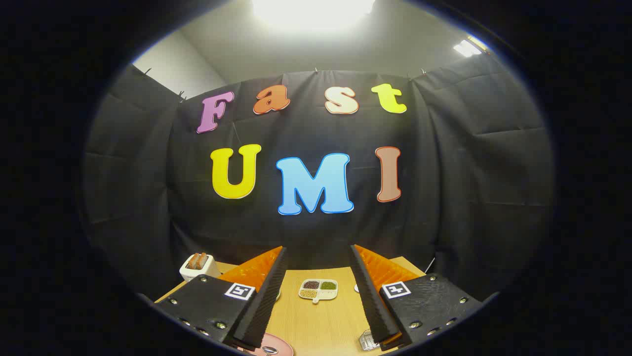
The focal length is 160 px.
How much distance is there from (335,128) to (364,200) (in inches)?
17.27

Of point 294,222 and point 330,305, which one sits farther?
point 294,222

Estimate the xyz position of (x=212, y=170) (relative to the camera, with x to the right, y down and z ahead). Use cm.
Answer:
(-56.5, -8.2, 70.7)

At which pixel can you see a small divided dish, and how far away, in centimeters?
[317, 289], 51.9 centimeters

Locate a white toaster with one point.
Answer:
(199, 267)

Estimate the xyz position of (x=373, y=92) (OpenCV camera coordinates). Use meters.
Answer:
(0.302, -0.608, 0.753)

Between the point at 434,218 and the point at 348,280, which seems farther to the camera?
the point at 434,218

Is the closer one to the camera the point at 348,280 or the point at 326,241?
the point at 348,280

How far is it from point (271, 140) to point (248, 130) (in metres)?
0.15

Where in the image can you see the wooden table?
(321, 322)

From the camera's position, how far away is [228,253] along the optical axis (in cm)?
73.9

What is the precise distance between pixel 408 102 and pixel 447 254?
1048 mm

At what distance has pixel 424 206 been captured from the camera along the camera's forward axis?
0.76 meters

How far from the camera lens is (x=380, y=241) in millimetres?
817

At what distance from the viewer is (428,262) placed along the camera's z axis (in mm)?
713

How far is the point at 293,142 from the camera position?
29.35 inches

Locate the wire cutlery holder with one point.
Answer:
(368, 340)

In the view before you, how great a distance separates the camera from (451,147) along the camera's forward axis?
2.076ft

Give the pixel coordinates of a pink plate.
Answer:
[277, 346]

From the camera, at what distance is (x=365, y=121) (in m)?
0.76

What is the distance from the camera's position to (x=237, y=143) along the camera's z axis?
0.72 metres

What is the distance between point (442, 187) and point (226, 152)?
1.16 metres
